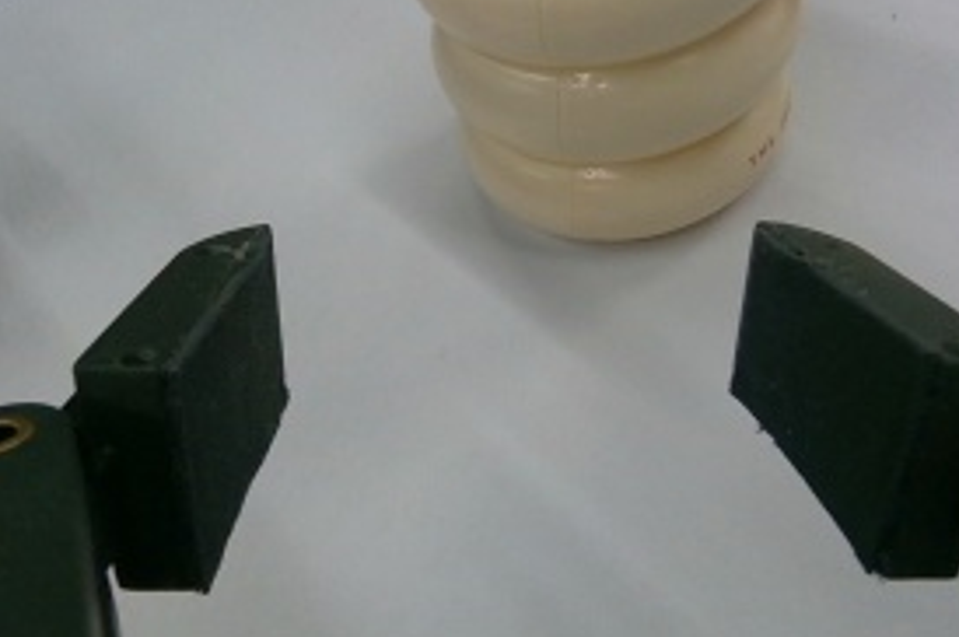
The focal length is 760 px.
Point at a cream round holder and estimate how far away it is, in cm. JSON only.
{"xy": [614, 22], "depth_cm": 16.8}
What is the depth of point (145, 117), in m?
0.34
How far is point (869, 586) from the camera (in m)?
0.16
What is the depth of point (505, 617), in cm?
17.6
